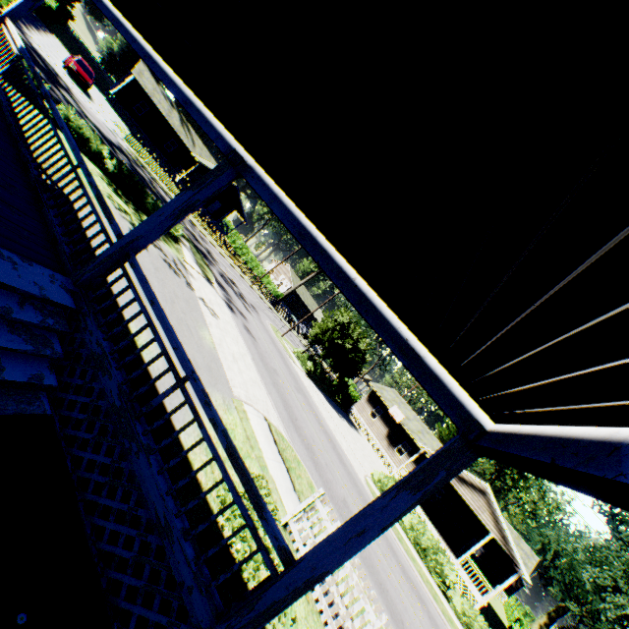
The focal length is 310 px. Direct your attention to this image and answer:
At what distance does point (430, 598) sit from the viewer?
48.8 ft

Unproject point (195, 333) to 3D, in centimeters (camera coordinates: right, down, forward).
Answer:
(-426, 68, 1122)

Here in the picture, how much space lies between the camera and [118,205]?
13477 millimetres

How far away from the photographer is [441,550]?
19.0 metres

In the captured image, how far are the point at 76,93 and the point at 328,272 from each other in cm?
2965

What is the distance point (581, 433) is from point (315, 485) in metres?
11.6

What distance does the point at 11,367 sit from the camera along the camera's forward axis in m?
3.76

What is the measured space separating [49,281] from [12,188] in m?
2.41

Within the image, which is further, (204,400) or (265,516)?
(204,400)

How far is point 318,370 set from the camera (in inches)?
1283

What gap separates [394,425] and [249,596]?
118 feet

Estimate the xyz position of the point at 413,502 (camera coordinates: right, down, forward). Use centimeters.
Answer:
(93, 178, 298)

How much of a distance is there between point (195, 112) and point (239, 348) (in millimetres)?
10550

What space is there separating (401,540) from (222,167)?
66.6ft

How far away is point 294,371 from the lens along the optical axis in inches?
961

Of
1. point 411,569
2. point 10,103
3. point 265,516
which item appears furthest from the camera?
point 411,569

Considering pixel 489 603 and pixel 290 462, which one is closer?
pixel 290 462

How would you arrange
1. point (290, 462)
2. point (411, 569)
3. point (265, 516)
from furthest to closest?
1. point (411, 569)
2. point (290, 462)
3. point (265, 516)

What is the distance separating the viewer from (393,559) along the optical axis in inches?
547

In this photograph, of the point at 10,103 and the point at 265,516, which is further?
the point at 10,103

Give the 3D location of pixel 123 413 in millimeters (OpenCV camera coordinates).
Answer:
(-2457, 1270, 4043)

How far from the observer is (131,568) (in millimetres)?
3479

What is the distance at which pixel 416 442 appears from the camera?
112 feet
